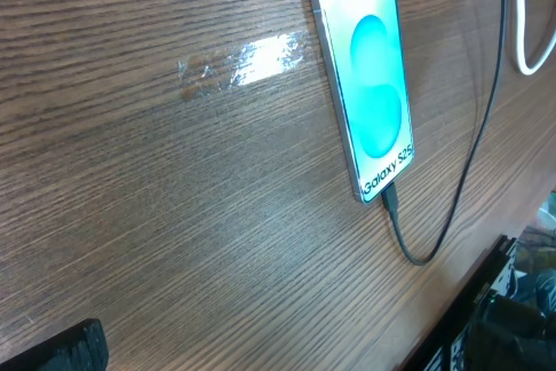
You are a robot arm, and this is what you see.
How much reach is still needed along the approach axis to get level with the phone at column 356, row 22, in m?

0.173m

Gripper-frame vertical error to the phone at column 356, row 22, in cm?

7.4cm up

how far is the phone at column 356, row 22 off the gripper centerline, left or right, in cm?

3.9cm right

